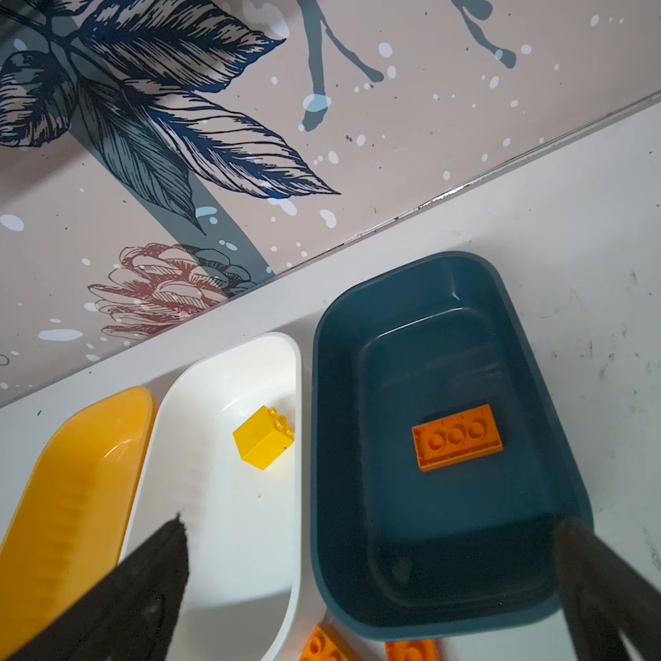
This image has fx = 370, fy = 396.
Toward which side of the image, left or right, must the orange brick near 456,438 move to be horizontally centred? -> left
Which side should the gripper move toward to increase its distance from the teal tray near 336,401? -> right
